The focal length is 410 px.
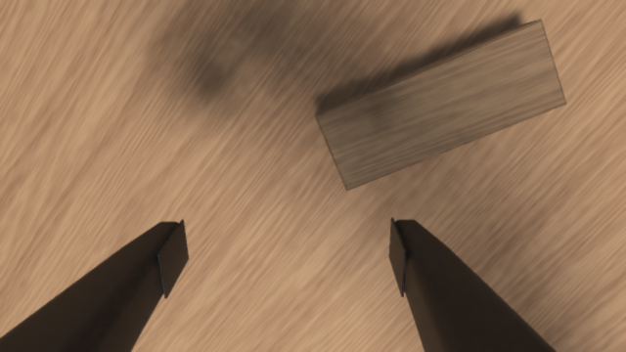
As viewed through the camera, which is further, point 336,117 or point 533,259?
point 533,259

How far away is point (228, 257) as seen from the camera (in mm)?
261

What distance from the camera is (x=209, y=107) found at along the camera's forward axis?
0.24m

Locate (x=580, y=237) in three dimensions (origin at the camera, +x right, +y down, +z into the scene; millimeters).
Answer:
(160, 37, 245)

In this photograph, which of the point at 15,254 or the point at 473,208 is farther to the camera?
the point at 15,254

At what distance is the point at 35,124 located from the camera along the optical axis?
248 millimetres

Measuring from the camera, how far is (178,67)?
235mm

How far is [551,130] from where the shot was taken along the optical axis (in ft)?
0.76

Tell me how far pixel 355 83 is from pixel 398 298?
5.41 inches

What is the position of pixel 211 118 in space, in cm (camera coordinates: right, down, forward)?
(-6.0, -3.4, 24.1)

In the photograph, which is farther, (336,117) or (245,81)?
(245,81)

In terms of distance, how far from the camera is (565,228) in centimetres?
24.4

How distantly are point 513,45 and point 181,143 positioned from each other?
0.615 feet

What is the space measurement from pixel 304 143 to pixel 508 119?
110mm

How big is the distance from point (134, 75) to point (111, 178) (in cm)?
6.5

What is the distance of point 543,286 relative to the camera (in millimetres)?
253

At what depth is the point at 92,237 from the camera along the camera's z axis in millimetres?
263
